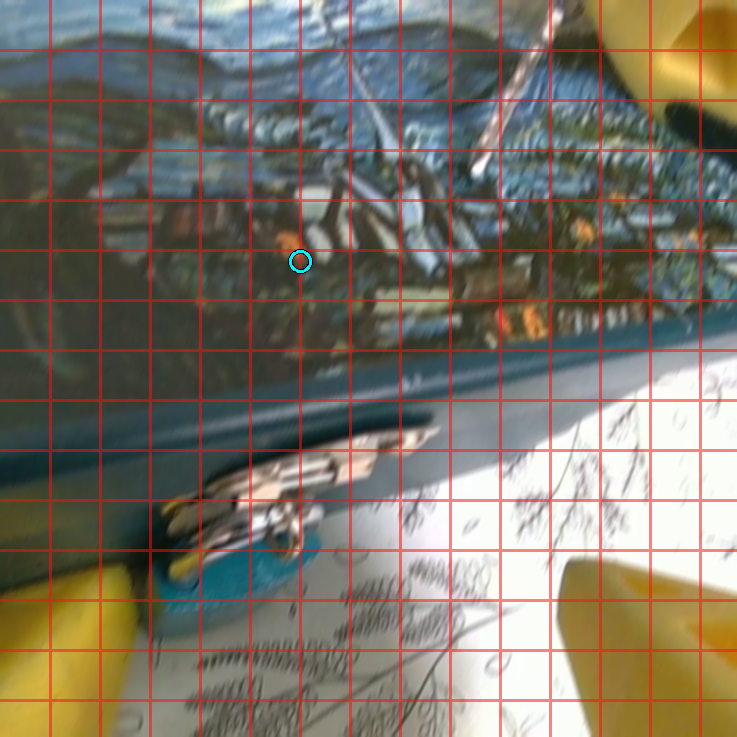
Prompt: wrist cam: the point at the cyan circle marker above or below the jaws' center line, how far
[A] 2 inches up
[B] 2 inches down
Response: A

